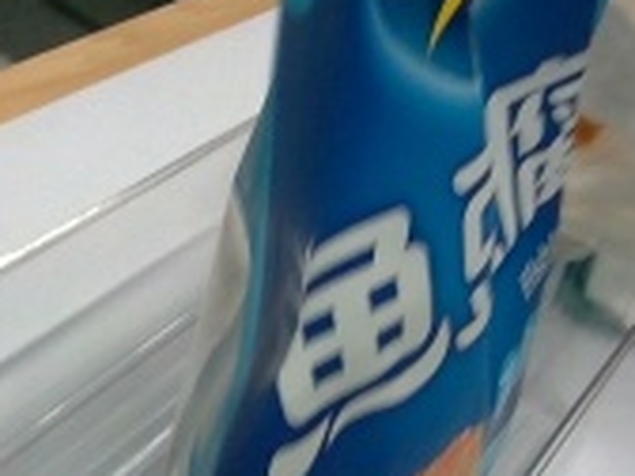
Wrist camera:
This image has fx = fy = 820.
Hey, which is nearer the camera, point (387, 417) or point (96, 304)? Reply in plain English. Answer: Looks like point (387, 417).
Between point (368, 1) and the bag at (394, 338), which is further from where the shot was taken? Reply in plain English. Answer: My answer is the bag at (394, 338).
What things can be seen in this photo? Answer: There is a blue package with large white characters, a white ridged surface, a wooden edge, and a blurry pale item with orange and green parts.
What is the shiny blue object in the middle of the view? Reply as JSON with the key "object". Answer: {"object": "plastic package"}
Tell me how far into the scene point (13, 459) sits, measured from the camera. Reply in plain English. Answer: Somewhere near 27.2 cm.
Which is nearer in depth, point (349, 24) or point (232, 126)? Reply in plain English. Answer: Point (349, 24) is closest.
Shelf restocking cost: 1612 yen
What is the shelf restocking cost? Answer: The shelf restocking cost is 1612 yen.
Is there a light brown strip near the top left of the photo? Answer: Yes, a light brown strip runs across the top left.
